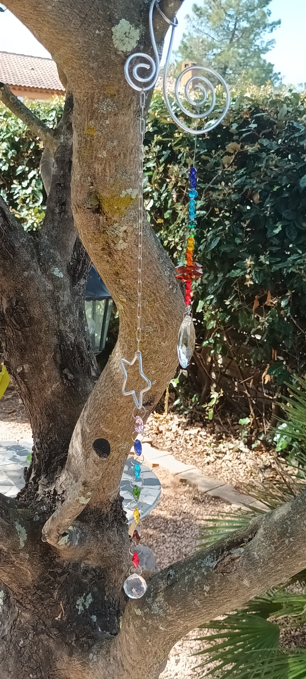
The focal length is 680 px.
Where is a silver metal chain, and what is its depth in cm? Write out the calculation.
Pixel: (140, 214)
Opposite edges: (138, 350), (142, 89)
Size in the image = √((142 − 138)² + (350 − 89)²) = 261 px
True size ≈ 19.9 cm
Distance = focal length × true size ÷ size in the image = 680 × 19.9 ÷ 261 = 51.8 cm
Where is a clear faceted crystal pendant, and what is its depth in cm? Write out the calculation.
Pixel: (186, 341)
Opposite edges: (183, 367), (188, 314)
Size in the image = √((188 − 183)² + (367 − 314)²) = 53 px
True size ≈ 4.6 cm
Distance = focal length × true size ÷ size in the image = 680 × 4.6 ÷ 53 = 59.0 cm
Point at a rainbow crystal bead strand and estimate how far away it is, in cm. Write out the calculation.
Pixel: (187, 278)
Opposite edges: (185, 366), (193, 167)
Size in the image = √((193 − 185)² + (366 − 167)²) = 199 px
True size ≈ 17.2 cm
Distance = focal length × true size ÷ size in the image = 680 × 17.2 ÷ 199 = 58.8 cm
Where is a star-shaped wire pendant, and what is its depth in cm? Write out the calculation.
Pixel: (141, 375)
Opposite edges: (135, 351), (139, 407)
Size in the image = √((139 − 135)² + (407 − 351)²) = 56 px
True size ≈ 4.9 cm
Distance = focal length × true size ÷ size in the image = 680 × 4.9 ÷ 56 = 59.5 cm
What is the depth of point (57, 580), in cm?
74.9
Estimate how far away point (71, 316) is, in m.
0.802
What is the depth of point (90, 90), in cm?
49.1
